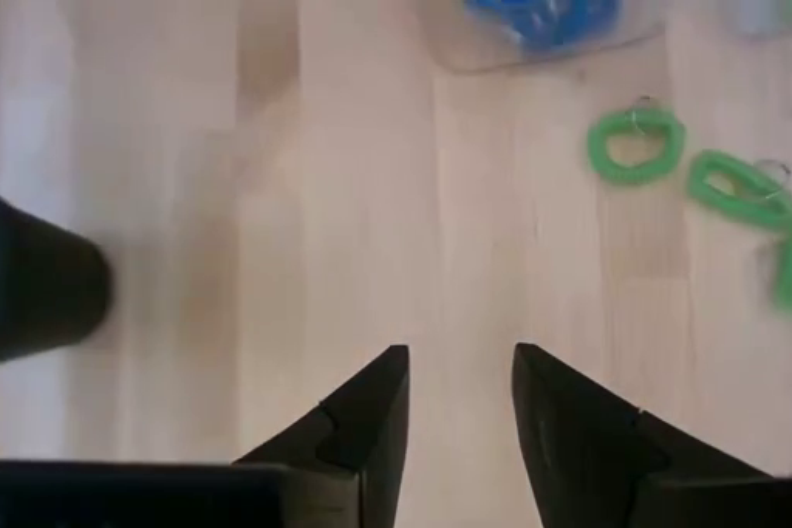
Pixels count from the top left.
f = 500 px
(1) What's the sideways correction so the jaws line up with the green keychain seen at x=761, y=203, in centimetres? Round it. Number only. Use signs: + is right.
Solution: +18
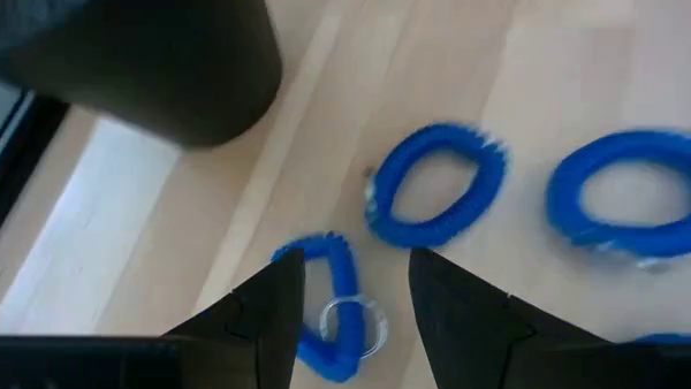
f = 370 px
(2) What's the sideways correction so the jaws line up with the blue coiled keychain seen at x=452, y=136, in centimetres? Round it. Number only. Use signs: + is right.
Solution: +4
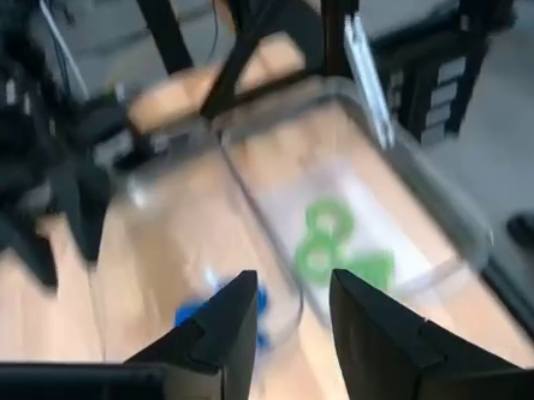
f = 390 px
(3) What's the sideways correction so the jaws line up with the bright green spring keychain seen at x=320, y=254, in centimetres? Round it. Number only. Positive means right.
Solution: +5
